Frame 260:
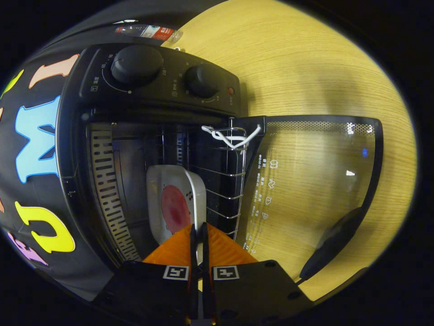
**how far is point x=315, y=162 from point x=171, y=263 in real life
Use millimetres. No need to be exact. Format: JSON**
{"answer_mm": 152}

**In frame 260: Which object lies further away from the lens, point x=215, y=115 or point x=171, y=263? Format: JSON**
{"answer": "point x=215, y=115"}

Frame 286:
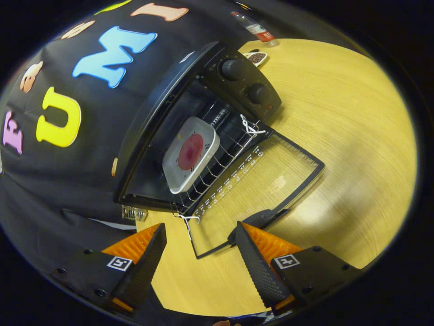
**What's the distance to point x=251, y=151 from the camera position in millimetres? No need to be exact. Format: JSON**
{"answer_mm": 258}

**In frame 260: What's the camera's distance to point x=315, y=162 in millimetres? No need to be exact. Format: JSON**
{"answer_mm": 117}

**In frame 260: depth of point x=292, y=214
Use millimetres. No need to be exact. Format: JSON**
{"answer_mm": 130}

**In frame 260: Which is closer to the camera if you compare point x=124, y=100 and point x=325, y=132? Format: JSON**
{"answer": "point x=124, y=100"}

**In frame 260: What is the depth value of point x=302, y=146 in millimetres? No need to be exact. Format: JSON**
{"answer_mm": 126}

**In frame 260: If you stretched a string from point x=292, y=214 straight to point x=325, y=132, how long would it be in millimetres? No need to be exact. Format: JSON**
{"answer_mm": 101}

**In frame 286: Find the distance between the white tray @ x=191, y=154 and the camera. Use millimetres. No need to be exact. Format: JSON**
{"answer_mm": 269}

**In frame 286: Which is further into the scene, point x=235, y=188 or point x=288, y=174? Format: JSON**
{"answer": "point x=235, y=188"}

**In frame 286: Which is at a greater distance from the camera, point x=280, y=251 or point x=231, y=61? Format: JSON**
{"answer": "point x=231, y=61"}

